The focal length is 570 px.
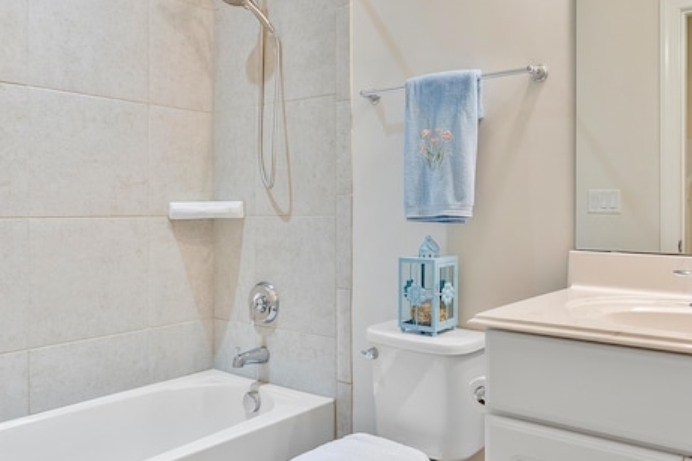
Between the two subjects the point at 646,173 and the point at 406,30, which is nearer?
the point at 646,173

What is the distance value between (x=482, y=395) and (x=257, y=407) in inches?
36.6

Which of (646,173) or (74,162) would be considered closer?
(646,173)

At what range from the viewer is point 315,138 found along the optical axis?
6.86 ft

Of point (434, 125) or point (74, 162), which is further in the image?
point (74, 162)

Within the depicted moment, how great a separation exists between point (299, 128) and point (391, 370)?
0.97m

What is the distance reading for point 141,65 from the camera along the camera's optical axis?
223 centimetres

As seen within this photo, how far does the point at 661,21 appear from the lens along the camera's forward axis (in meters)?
1.36

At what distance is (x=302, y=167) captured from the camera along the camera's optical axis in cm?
213

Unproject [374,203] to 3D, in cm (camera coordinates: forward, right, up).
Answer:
(193, 10, 9)

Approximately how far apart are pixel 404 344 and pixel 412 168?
19.9 inches

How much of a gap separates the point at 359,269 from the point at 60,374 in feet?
3.51

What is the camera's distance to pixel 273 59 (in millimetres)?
2206

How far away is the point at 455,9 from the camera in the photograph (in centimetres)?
170

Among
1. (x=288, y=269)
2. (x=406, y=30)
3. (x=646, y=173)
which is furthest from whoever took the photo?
(x=288, y=269)

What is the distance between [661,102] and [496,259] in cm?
61

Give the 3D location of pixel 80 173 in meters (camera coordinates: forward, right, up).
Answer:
(2.08, -0.92, 0.20)

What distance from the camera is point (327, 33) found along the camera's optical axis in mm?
2043

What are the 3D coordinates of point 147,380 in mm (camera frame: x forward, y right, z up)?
(2270, -748, -570)

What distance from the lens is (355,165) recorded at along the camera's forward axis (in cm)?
198

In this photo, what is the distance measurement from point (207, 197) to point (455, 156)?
1.26 m

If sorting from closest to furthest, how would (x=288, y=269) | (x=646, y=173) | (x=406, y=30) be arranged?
(x=646, y=173) → (x=406, y=30) → (x=288, y=269)

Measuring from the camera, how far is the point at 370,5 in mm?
1911
